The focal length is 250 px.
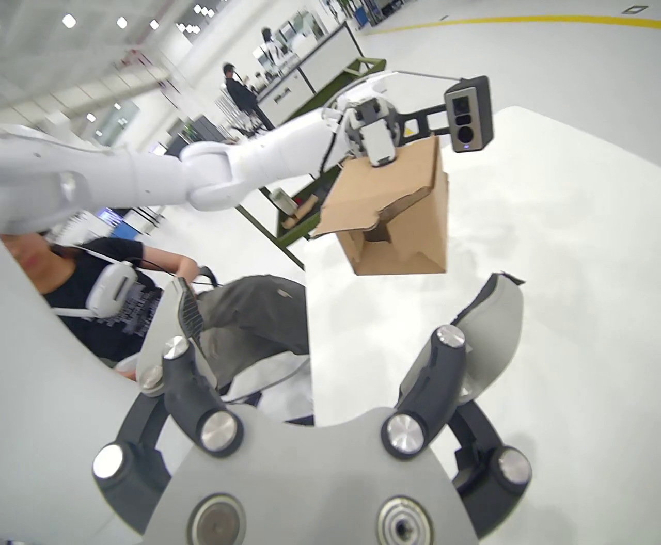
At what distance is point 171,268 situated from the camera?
0.821m

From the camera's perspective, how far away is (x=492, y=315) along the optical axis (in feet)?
0.251

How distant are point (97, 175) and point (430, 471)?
0.491m

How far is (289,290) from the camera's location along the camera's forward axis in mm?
777

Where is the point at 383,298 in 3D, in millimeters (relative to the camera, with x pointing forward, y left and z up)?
(443, -106, -70)

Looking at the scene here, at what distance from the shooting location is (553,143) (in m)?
0.386

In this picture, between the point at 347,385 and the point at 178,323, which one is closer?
the point at 178,323

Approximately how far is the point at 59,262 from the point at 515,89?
203.7cm

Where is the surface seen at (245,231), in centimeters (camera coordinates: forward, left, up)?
(239.4, 76.9, 27.0)

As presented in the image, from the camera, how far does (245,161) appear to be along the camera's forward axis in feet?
1.375

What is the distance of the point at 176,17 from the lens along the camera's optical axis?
3797 mm

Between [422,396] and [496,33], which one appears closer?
[422,396]

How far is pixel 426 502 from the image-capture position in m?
0.045

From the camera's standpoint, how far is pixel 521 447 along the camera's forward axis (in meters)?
0.230

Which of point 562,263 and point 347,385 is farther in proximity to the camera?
point 347,385

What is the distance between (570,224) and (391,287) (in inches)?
10.66

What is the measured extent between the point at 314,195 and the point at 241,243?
1348 millimetres
